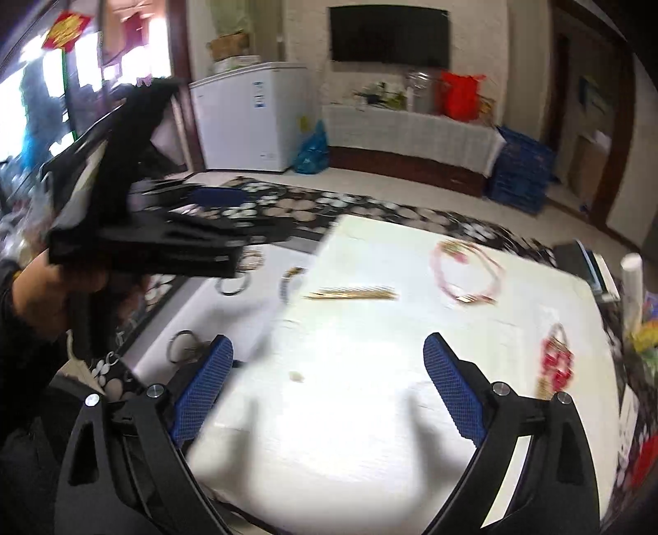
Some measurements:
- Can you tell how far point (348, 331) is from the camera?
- 17.3 cm
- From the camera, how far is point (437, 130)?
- 126.0 cm
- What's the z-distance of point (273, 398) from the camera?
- 13.9 cm
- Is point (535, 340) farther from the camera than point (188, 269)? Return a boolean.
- true
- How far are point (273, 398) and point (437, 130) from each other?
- 162.0 cm
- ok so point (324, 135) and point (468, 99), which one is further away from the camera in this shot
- point (324, 135)
